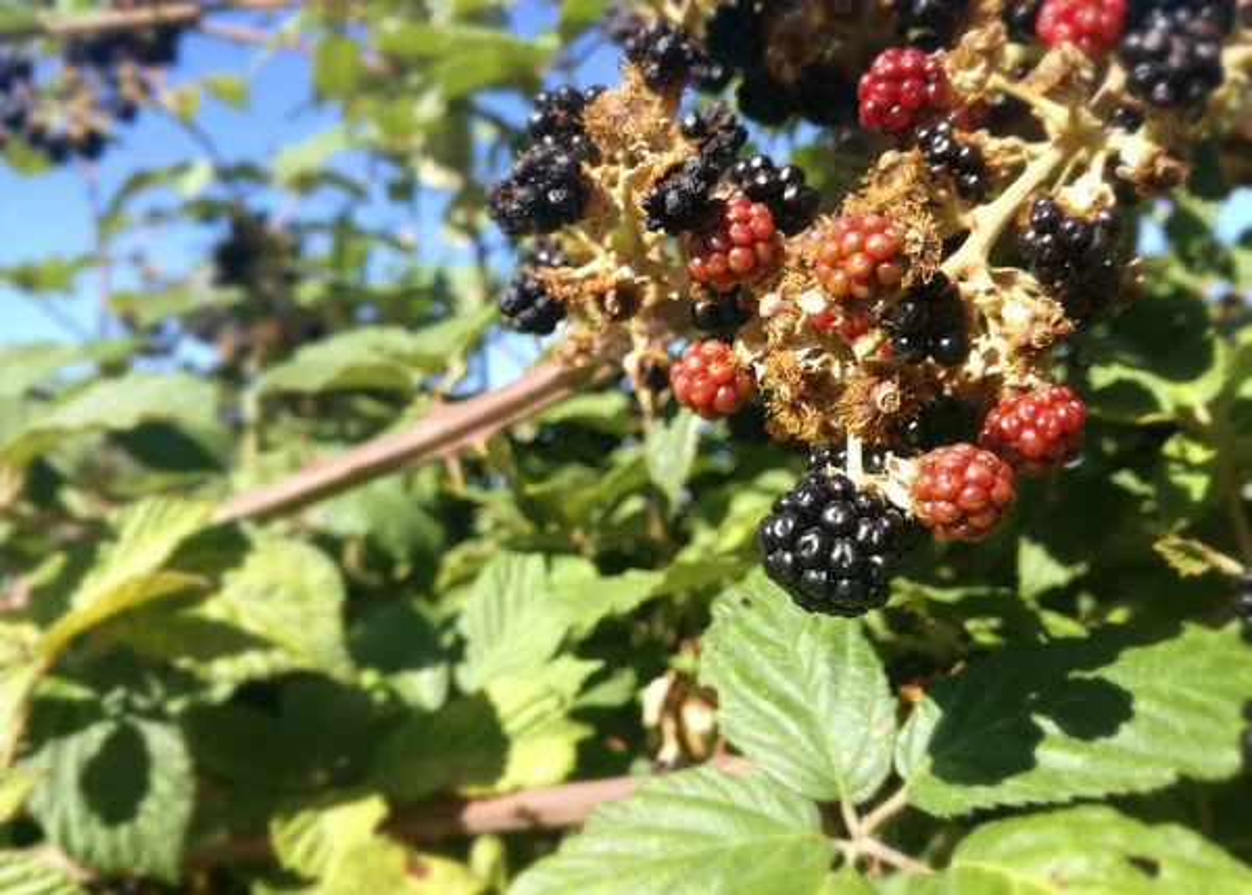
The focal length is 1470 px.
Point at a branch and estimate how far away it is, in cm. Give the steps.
Position in the image: (416, 441)
Endpoints: (220, 520), (604, 366)
Apparent size = √((604 − 220)² + (520 − 366)²) = 414 px
Real size ≈ 7.6 cm
Depth = focal length × real size ÷ apparent size = 1470 × 7.6 ÷ 414 = 27.0 cm
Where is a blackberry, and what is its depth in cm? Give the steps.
Position in the image: (835, 545)
Endpoints: (760, 524), (902, 564)
Apparent size = √((902 − 760)² + (564 − 524)²) = 148 px
Real size ≈ 1.8 cm
Depth = focal length × real size ÷ apparent size = 1470 × 1.8 ÷ 148 = 17.9 cm
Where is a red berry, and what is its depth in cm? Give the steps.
Position in the image: (1036, 428)
Endpoints: (979, 441), (1086, 418)
Apparent size = √((1086 − 979)² + (441 − 418)²) = 109 px
Real size ≈ 1.4 cm
Depth = focal length × real size ÷ apparent size = 1470 × 1.4 ÷ 109 = 18.9 cm
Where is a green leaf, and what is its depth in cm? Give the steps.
Position in the image: (255, 620)
Endpoints: (134, 645), (343, 601)
Apparent size = √((343 − 134)² + (645 − 601)²) = 214 px
Real size ≈ 4.4 cm
Depth = focal length × real size ÷ apparent size = 1470 × 4.4 ÷ 214 = 30.2 cm
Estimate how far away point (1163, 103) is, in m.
0.203
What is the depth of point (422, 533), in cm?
37.4
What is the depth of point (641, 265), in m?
0.213
